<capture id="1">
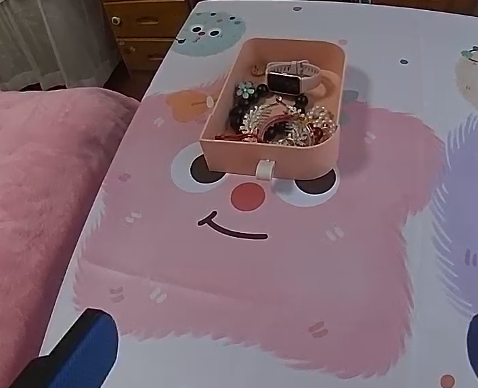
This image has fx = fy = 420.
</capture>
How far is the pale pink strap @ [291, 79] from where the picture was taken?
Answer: 0.455 meters
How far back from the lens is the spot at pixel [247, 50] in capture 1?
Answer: 0.499 meters
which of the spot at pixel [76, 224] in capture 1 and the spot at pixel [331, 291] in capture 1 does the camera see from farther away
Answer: The spot at pixel [76, 224] in capture 1
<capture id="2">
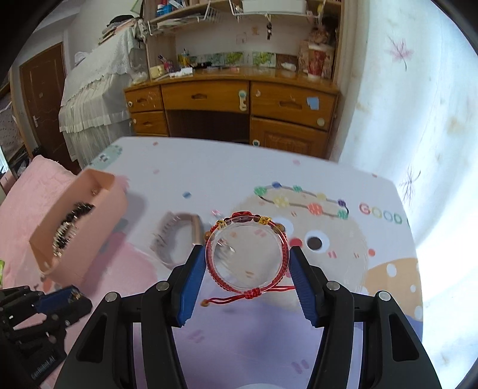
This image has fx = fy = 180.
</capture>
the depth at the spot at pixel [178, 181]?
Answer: 0.263 meters
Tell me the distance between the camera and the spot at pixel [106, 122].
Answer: 0.881 meters
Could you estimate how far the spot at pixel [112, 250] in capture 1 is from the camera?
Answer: 0.407 meters
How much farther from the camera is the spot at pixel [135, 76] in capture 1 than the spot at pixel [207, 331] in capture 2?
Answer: 1.426 meters
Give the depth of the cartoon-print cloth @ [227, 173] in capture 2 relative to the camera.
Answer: 0.273 meters
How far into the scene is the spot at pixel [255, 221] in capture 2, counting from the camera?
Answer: 0.138 meters
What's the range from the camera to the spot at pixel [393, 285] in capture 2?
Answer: 0.148 meters
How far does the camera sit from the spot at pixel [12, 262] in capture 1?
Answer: 0.600 meters
